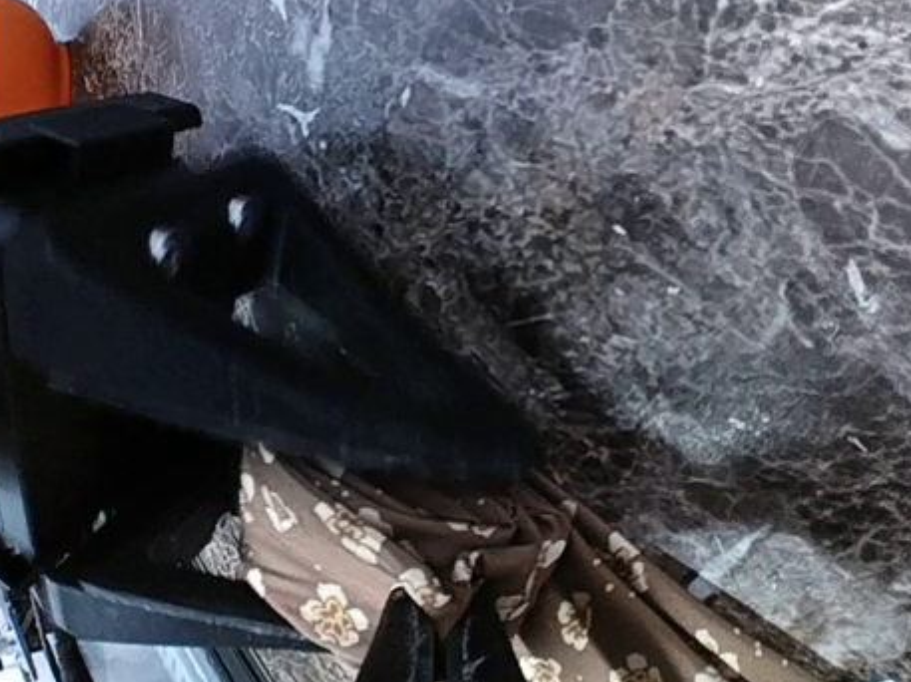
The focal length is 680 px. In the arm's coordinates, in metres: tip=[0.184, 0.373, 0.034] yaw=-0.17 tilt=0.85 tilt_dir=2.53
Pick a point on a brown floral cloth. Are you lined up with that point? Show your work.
Brown floral cloth: pixel (638, 665)
Spot straight below the gripper: (538, 557)
Error right in the picture ≈ 0.026 m
Error up in the picture ≈ -0.006 m
Picture right, in the arm's axes = (cos(yaw), sin(yaw)) = (cos(-0.17), sin(-0.17)) = (0.986, -0.169)
Picture up, in the arm's axes = (-sin(yaw), cos(yaw)) = (0.169, 0.986)
Move = error right · picture right + error up · picture up = 0.026 · (0.986, -0.169) + (-0.006) · (0.169, 0.986) = (0.025, -0.010) m
Target = tip + move = (0.184, 0.373) + (0.025, -0.010) = (0.209, 0.363) m
Distance to move = √(0.025² + (-0.010)²) = 0.027 m
Lined up (within 0.02 m)? 0.027 ≥ 0.02, so no
